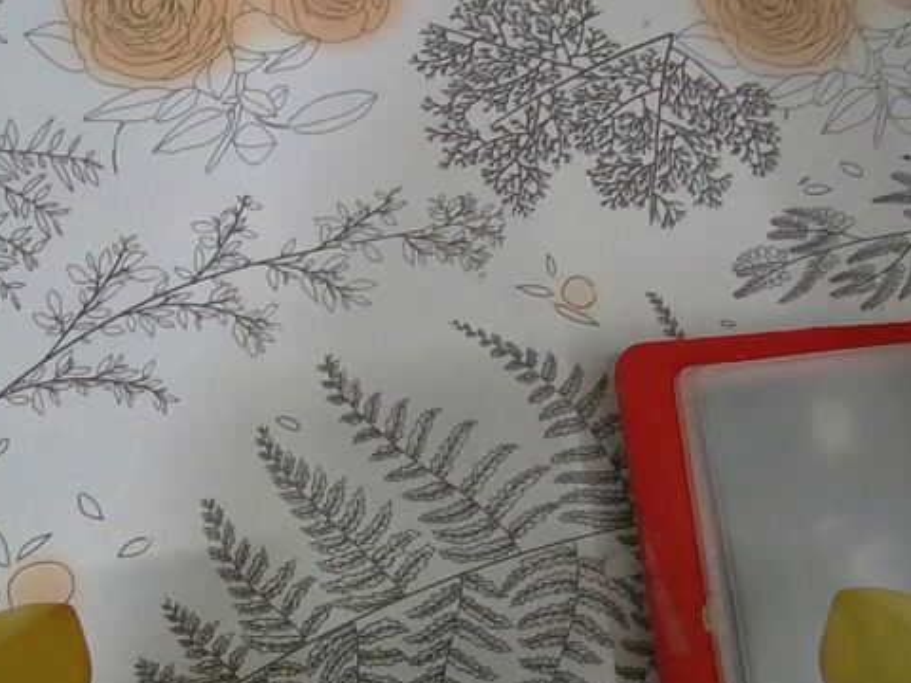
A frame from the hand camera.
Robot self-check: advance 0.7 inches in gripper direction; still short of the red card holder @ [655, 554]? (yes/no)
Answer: Yes.
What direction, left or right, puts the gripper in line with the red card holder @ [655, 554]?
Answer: Right.
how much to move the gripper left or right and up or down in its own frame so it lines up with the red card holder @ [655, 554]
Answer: Right by 1.6 inches, down by 0.9 inches.
